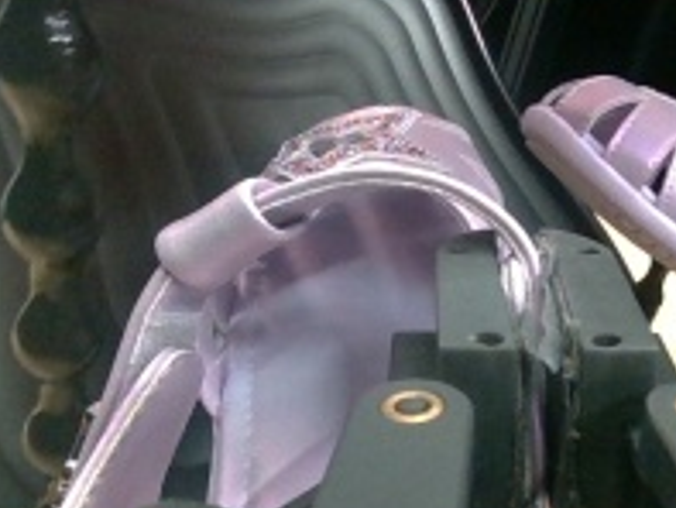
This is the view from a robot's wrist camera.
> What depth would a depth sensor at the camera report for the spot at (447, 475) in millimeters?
66
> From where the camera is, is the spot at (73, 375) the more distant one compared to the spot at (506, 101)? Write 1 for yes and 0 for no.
0
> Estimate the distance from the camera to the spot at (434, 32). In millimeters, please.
383
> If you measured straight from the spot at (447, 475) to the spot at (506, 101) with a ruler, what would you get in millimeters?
339
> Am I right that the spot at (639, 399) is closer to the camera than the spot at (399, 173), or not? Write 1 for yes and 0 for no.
1
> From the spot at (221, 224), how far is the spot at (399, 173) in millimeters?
33
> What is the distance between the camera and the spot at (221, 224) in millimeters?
121
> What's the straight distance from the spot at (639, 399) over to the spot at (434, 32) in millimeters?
328
